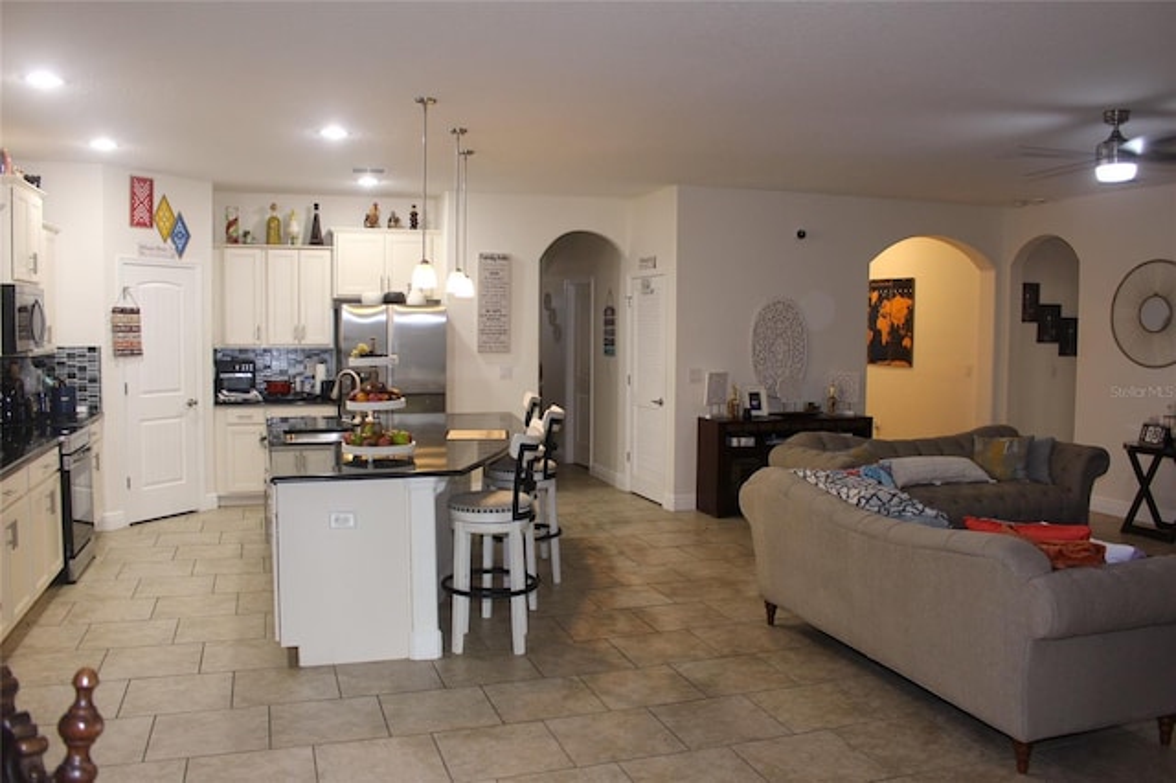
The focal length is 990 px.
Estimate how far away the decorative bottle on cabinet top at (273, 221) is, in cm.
859.4
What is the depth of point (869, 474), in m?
5.262
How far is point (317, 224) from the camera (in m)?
8.727
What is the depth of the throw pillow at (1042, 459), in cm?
675.0
